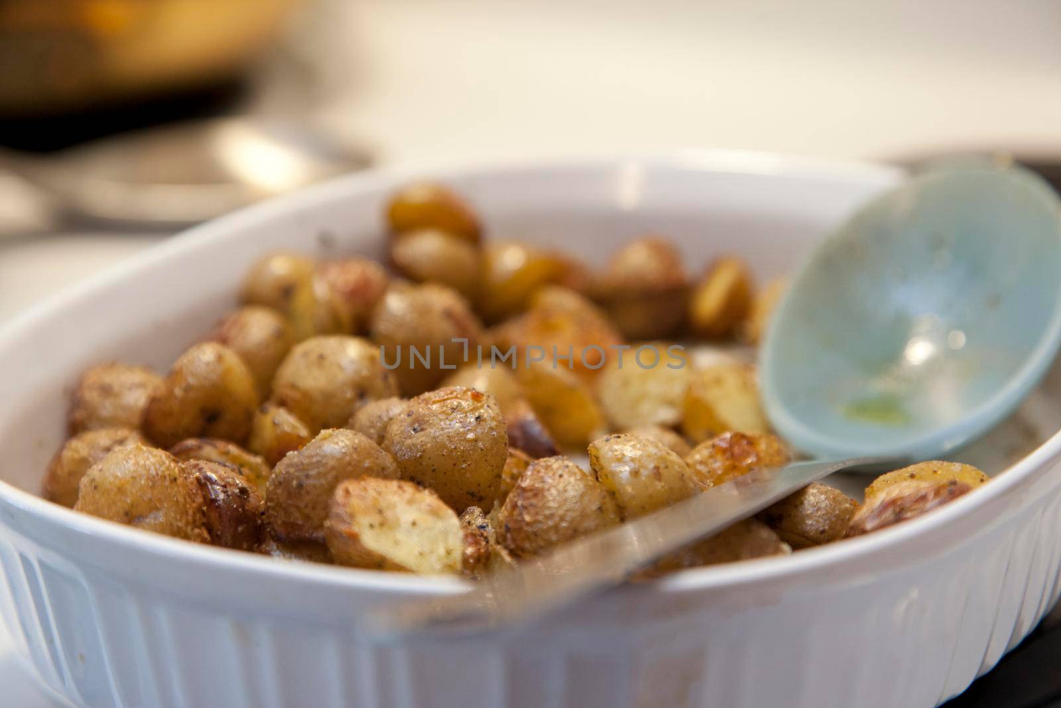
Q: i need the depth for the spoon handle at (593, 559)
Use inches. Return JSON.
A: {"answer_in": 14}
